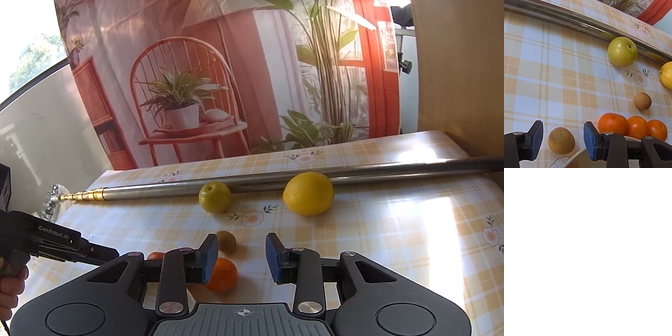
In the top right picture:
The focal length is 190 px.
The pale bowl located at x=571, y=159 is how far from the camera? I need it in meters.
0.156 meters.
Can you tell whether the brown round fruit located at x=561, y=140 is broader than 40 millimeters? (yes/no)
No.
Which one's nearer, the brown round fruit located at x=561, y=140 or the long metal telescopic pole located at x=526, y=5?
The brown round fruit.
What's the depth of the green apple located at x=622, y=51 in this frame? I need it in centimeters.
26.3 centimeters.
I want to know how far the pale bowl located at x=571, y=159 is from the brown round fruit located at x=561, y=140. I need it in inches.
0.9 inches.
